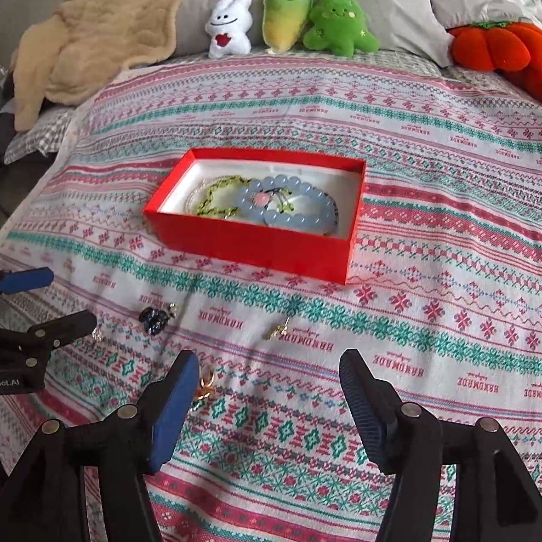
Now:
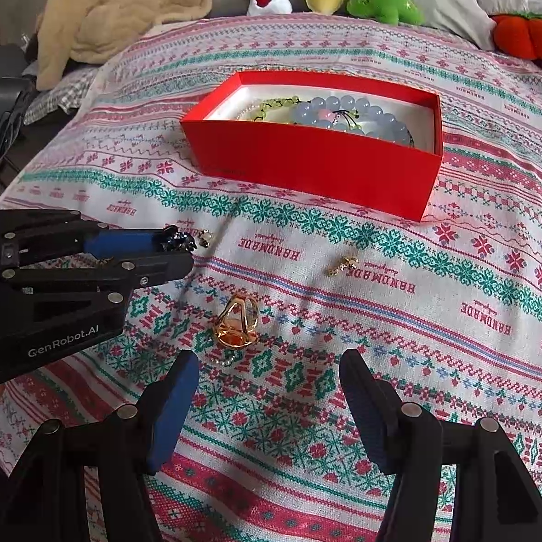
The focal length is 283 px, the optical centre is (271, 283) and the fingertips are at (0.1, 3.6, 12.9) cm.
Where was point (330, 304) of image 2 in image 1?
[266, 362]
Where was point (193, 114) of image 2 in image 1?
[153, 199]
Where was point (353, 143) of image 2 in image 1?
[277, 234]
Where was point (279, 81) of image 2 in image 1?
[226, 157]
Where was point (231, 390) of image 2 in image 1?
[198, 428]
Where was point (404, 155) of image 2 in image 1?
[319, 240]
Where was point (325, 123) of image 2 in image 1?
[259, 210]
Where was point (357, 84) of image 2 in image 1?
[292, 159]
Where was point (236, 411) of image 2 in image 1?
[202, 443]
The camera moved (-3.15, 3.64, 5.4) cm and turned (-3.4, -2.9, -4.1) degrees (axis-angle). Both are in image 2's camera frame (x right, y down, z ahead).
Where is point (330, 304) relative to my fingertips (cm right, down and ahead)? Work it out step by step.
Match in image 1: (266, 362)
Lens distortion: small
Corrected for the turn = (266, 362) rotated by (3.4, 2.9, 4.1) degrees = (275, 344)
Shift in x = 275 - 330 = -55 px
Pixels from centre = 275 - 271 = 4 px
Depth = (focal length * move right - pixels from centre * move ahead) / shift = (283 * (-3.15) - 4 * 5.4) / (-55) = (-891.45 - 21.6) / (-55) = -913.05 / (-55) = 16.6 cm
Right of the camera = (x - centre x) * depth / focal length = (330 - 271) * 16.6 / 283 = 3.5 cm
Down from the camera = (y - centre y) * depth / focal length = (304 - 283) * 16.6 / 283 = 1.2 cm
From the fingertips = (right, down, depth) - fingertips = (3.5, 1.2, 16.6) - (0.1, 3.6, 12.9) = (3.4, -2.4, 3.7) cm
Between the fingers? no
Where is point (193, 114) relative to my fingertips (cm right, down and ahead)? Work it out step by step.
Match in image 1: (153, 199)
Lens distortion: too large to triangulate
Depth ≈ 19.1 cm
Right of the camera ≈ -6.3 cm
Down from the camera ≈ -13.5 cm
From the fingertips = (right, down, depth) - fingertips = (-6.3, -13.5, 19.1) - (0.1, 3.6, 12.9) = (-6.4, -17.1, 6.2) cm
Between the fingers? no
